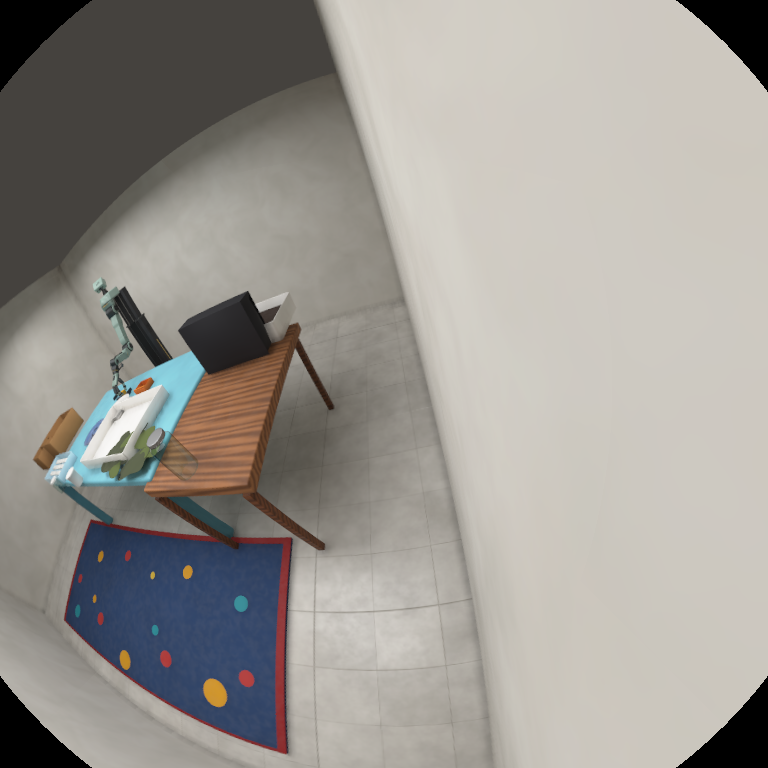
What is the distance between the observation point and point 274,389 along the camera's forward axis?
4.071ft

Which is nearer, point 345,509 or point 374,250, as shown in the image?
point 345,509

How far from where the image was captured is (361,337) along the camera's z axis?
2.762 meters

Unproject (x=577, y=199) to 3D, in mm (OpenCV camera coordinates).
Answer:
(34, -32, 36)

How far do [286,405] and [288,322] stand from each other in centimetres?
85.0

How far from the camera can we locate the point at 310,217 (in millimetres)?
2458

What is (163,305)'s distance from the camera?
2.855 m

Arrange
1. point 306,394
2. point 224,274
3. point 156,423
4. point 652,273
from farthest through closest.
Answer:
point 224,274
point 306,394
point 156,423
point 652,273

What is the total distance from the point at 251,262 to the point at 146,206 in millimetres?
1544

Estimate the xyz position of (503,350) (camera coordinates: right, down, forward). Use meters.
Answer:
(0.048, -0.014, 0.110)

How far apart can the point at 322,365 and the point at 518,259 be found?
2.587m

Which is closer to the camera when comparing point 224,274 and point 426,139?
point 426,139

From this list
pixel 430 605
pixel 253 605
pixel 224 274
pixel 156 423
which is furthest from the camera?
pixel 224 274

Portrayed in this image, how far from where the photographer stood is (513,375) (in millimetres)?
104

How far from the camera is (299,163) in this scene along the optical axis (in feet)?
6.829

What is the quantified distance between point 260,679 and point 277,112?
4.034 m

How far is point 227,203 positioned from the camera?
2.231 metres

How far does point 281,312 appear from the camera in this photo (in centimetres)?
161.5

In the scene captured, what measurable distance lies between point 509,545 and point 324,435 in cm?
187.4

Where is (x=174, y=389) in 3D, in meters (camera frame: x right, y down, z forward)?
(-1.338, 0.035, 1.525)

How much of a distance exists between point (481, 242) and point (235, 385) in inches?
58.91

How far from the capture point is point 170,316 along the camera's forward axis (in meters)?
2.970

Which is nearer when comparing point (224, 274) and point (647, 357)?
point (647, 357)
